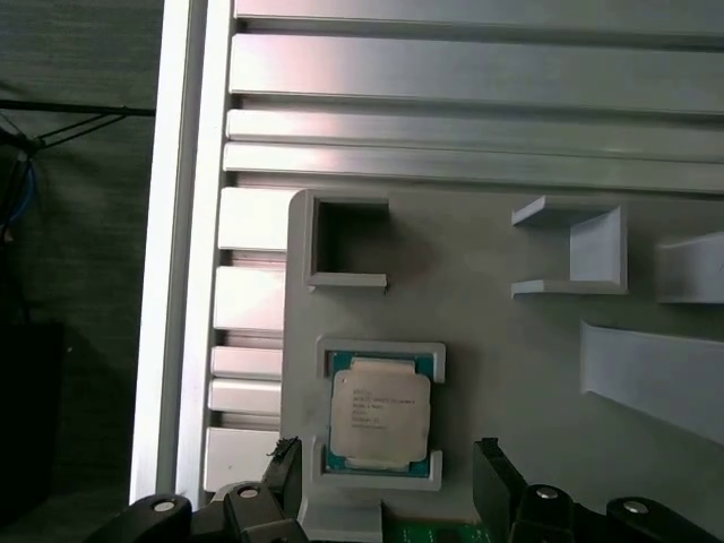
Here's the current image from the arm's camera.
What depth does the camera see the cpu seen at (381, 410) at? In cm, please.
19.6 cm from the camera.
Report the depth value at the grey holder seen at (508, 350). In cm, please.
Roughly 21.1 cm from the viewpoint.
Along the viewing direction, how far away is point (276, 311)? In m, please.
Estimated at 0.222 m.
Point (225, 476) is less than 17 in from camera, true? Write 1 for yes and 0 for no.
1
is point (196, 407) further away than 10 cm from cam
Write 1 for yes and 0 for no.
1
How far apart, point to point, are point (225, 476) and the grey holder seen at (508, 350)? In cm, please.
Around 15.0 cm, point to point.
